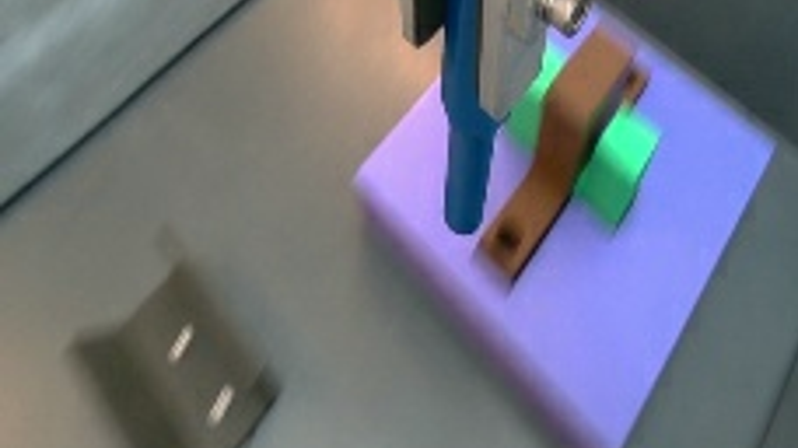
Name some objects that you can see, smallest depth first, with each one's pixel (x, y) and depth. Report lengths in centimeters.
brown bracket: [600, 75], 34.8 cm
green block: [610, 180], 36.5 cm

